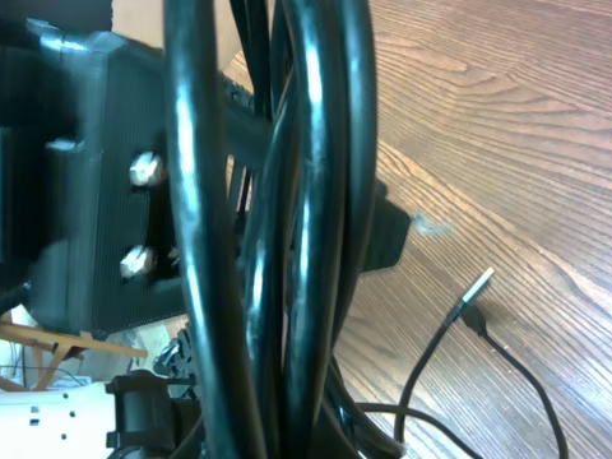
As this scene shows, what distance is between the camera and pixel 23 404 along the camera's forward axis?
0.329 m

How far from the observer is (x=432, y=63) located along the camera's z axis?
1.691ft

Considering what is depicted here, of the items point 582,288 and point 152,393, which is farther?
point 152,393

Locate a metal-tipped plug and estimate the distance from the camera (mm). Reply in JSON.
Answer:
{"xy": [477, 292], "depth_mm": 391}

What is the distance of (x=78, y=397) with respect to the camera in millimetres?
360

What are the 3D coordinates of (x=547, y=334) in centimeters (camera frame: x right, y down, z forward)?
(19.6, 8.6, 34.8)

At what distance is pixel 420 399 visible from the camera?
38.7 cm

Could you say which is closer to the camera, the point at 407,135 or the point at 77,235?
the point at 77,235

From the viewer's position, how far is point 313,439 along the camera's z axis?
0.061m

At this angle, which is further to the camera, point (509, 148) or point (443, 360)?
point (509, 148)

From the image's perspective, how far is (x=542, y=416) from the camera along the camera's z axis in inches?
13.04

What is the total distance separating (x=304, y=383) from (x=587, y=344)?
349mm

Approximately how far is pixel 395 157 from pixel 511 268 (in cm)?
18.6

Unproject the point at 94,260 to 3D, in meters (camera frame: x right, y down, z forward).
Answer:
(-0.044, 0.006, 0.083)

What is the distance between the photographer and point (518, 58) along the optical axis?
45.1cm

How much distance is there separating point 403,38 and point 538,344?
0.412m

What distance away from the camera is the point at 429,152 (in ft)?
1.555

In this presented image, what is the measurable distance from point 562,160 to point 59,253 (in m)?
0.422
